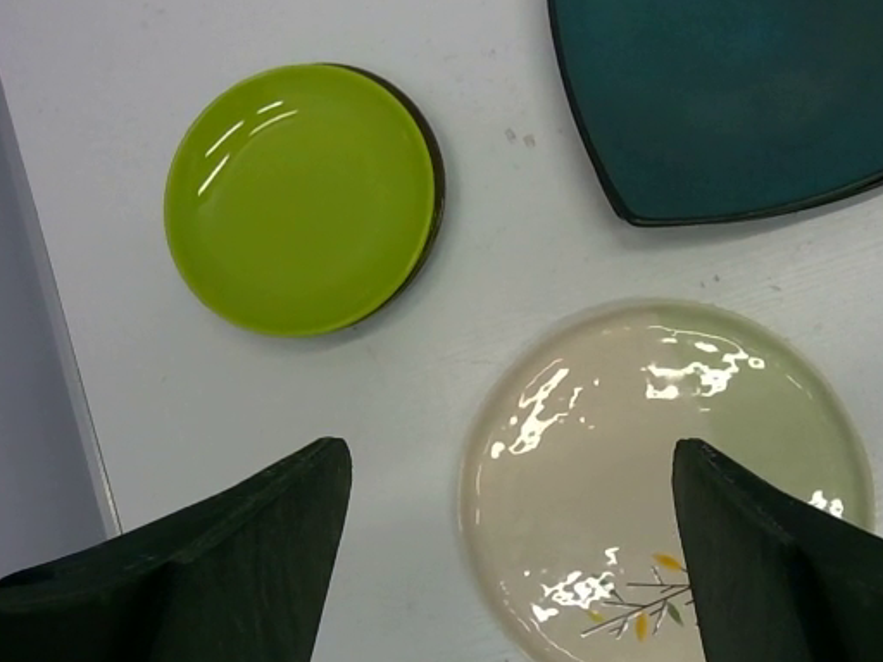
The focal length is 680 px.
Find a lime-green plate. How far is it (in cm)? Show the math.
Pixel: (306, 187)
Edge pixels: (166, 199), (442, 199)
Size in pixels = 442 − 166 = 276 px
Actual size ≈ 15.5 cm
Distance = focal length × actual size ÷ size in pixels = 680 × 15.5 ÷ 276 = 38.2 cm
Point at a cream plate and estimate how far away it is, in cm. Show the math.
Pixel: (569, 531)
Edge pixels: (515, 640), (784, 343)
Size in pixels = √((784 − 515)² + (640 − 343)²) = 401 px
Actual size ≈ 21.3 cm
Distance = focal length × actual size ÷ size in pixels = 680 × 21.3 ÷ 401 = 36.1 cm
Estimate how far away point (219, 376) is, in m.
0.395
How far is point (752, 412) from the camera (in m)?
0.350
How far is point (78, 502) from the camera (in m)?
0.407
